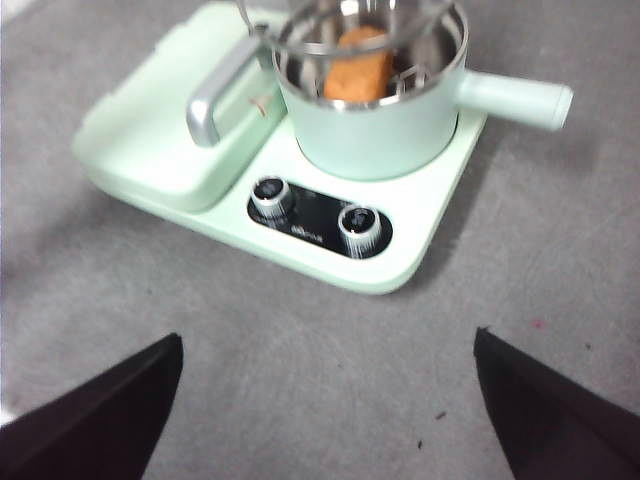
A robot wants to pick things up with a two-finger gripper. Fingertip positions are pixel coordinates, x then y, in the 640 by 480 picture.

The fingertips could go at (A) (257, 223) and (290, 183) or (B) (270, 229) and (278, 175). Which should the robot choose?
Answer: A

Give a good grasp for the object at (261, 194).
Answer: [[264, 172], [287, 231]]

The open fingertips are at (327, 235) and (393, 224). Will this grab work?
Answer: Yes

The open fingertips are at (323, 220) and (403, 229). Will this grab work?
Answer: Yes

